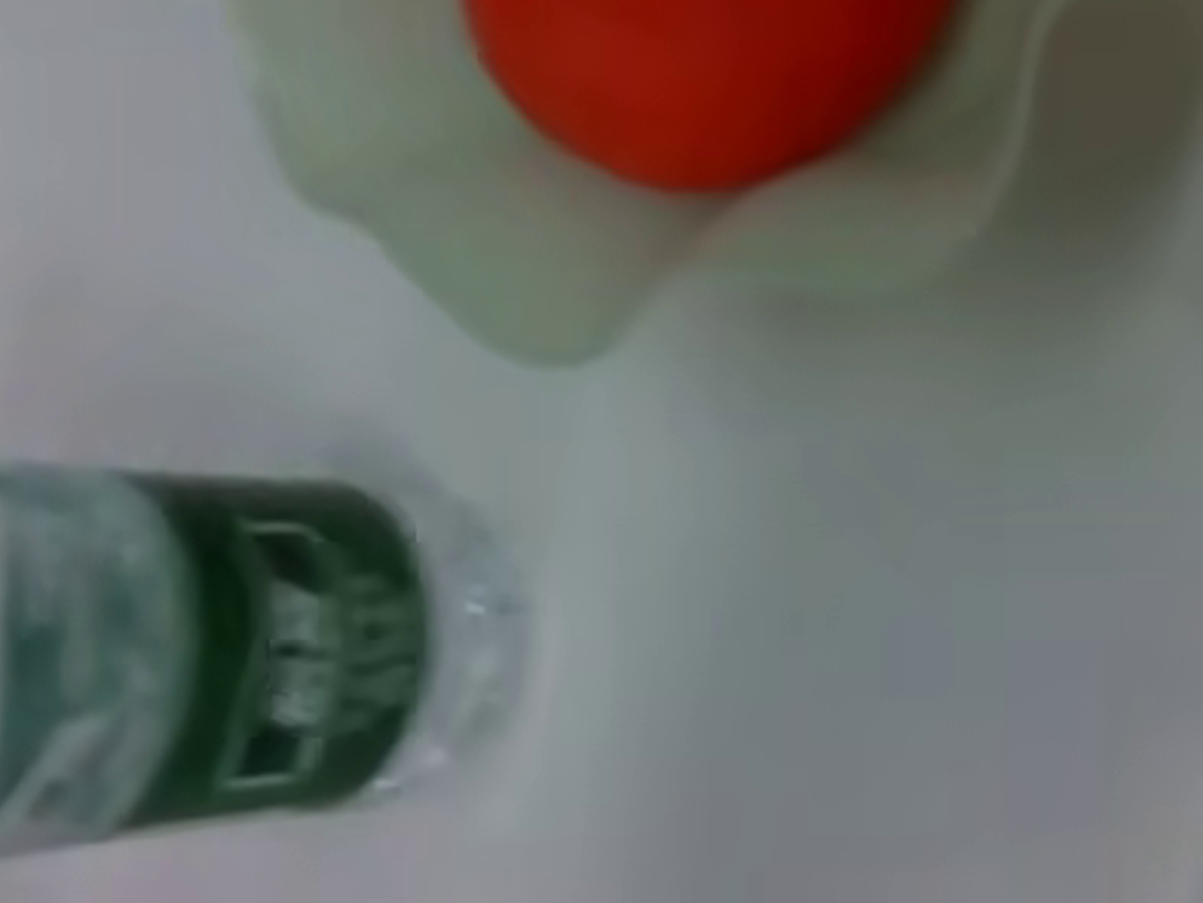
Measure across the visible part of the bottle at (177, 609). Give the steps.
Physical span ≈ 5.4 cm
Edge pixels: (177, 475), (177, 821)
Span in pixels = 821 - 475 = 346 px
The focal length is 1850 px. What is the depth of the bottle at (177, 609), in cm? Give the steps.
Depth = focal length × physical span / span in pixels = 1850 × 5.4 / 346 = 28.9 cm
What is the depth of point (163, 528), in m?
0.292
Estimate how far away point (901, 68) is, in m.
0.312
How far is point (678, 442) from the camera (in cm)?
34.7
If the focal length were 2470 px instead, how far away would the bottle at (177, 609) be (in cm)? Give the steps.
Depth = focal length × physical span / span in pixels = 2470 × 5.4 / 346 = 38.5 cm
